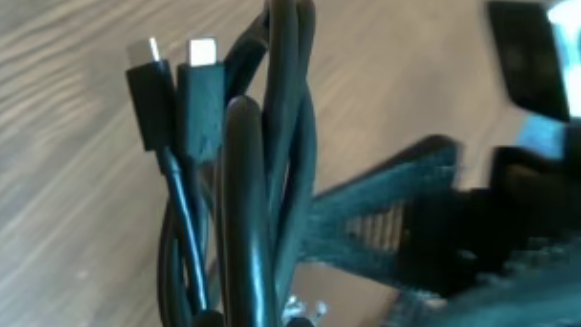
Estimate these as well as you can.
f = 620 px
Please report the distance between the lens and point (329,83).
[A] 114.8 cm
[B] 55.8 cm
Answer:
[B] 55.8 cm
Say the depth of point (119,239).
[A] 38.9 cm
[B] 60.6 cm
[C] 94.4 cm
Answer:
[A] 38.9 cm
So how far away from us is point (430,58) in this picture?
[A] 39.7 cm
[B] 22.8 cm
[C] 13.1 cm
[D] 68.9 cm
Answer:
[D] 68.9 cm
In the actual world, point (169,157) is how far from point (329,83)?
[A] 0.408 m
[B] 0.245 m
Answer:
[A] 0.408 m
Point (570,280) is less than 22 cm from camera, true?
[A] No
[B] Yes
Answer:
[B] Yes
